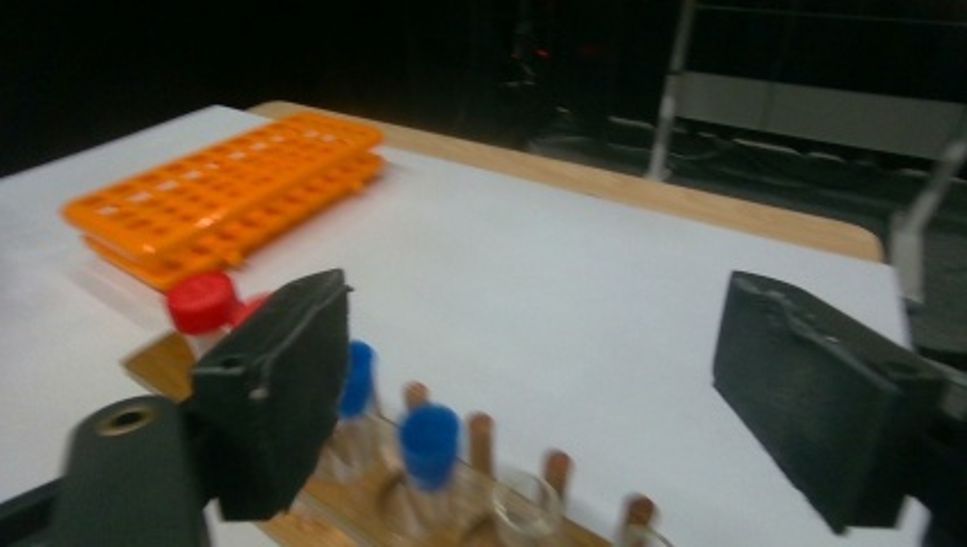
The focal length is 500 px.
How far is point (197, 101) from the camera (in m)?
1.342
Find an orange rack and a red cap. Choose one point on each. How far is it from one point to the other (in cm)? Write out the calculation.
Orange rack: pixel (172, 222), depth ≈ 36.1 cm
Red cap: pixel (204, 301), depth ≈ 15.2 cm
Difference across the image ≈ 14.9 cm
Depth difference = 36.1 − 15.2 = 20.9 cm
Distance = √(difference across the image² + depth difference²) = √(14.9² + 20.9²) = 25.7 cm
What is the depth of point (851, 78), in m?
1.585
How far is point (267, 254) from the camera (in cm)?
40.1
